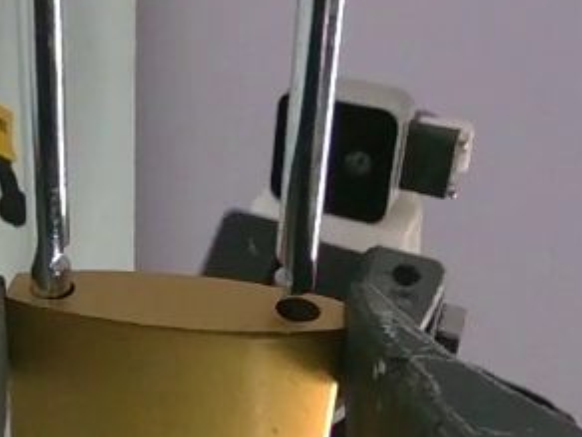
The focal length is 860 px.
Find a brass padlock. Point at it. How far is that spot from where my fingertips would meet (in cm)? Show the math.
Where the fingertips would meet: pixel (188, 310), depth: about 14.9 cm
Brass padlock: pixel (170, 368), depth: about 13.0 cm
Forward = object depth - fingertip depth = 13.0 - 14.9 = -1.9 cm
Right of the fingertips: about -0.3 cm
Down from the fingertips: about 0.6 cm
Straight-line distance = sqrt(forward^2 + right^2 + down^2) = sqrt((-1.9)^2 + (-0.3)^2 + 0.6^2) = 2.0 cm
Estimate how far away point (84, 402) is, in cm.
13.4
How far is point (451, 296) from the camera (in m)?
0.790
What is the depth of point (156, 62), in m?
0.874
